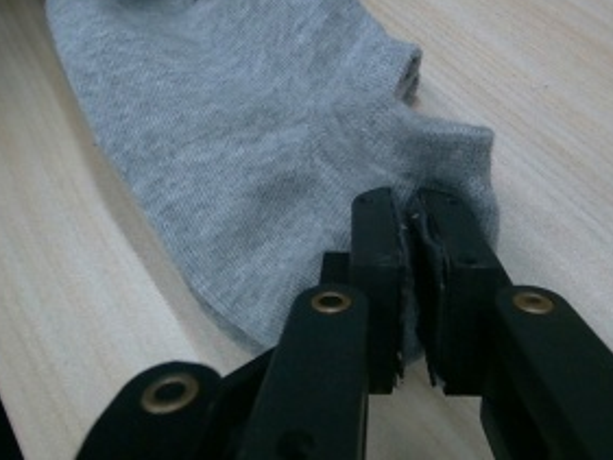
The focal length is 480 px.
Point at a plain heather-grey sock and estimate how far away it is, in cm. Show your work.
Position in the image: (243, 79)
Edges: (122, 178), (406, 43)
Size in pixels = sqrt((406 - 122)^2 + (178 - 43)^2) = 314 px
Actual size: about 7.8 cm
Depth = focal length * actual size / size in pixels = 480 * 7.8 / 314 = 11.9 cm
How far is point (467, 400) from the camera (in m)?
0.105
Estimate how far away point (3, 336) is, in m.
0.120
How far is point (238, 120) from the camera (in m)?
0.121
